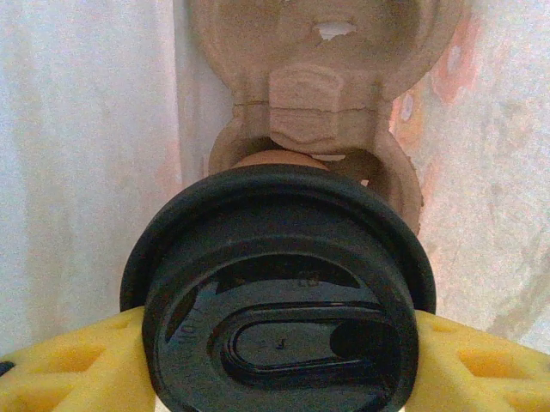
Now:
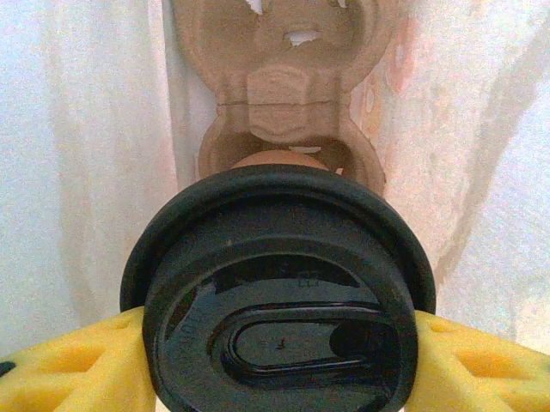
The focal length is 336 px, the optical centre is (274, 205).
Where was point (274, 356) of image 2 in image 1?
moved
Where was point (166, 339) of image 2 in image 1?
on the gripper
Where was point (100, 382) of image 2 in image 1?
on the gripper
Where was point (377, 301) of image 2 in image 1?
on the gripper
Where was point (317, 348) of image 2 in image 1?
moved
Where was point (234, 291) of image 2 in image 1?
moved
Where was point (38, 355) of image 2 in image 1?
on the gripper
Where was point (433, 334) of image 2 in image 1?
on the gripper
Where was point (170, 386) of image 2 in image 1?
on the gripper
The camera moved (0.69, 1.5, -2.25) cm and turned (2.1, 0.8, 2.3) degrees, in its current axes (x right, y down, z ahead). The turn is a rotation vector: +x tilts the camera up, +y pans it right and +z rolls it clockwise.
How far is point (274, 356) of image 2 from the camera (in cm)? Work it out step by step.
In image 1: it moved, so can't triangulate
Estimated depth ≈ 8.0 cm
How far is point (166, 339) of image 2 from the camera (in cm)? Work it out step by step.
In image 1: it moves with the camera, so can't triangulate
Estimated depth ≈ 7.4 cm
